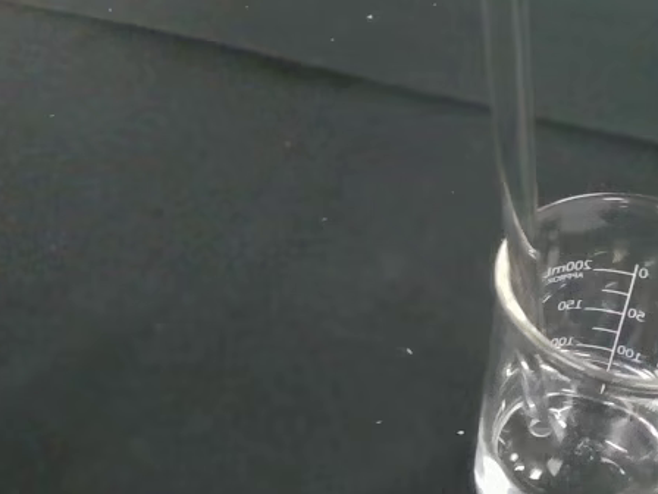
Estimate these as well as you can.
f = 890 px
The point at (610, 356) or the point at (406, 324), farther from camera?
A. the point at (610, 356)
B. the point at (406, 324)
B.
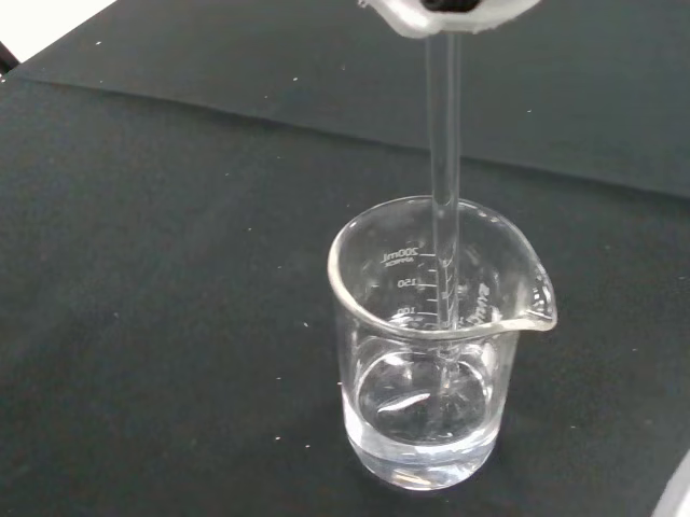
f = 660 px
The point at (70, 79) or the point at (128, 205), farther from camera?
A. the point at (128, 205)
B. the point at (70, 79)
B.
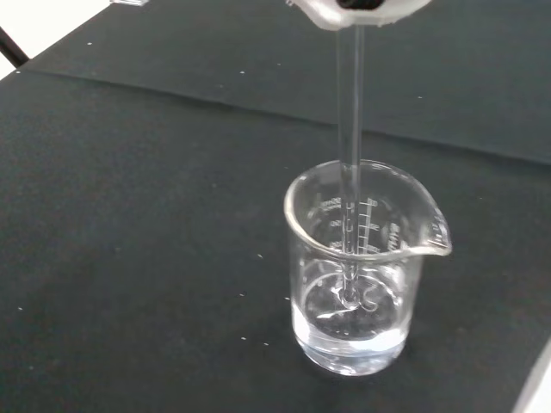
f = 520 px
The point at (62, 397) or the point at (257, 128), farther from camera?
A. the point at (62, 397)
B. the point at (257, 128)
B.
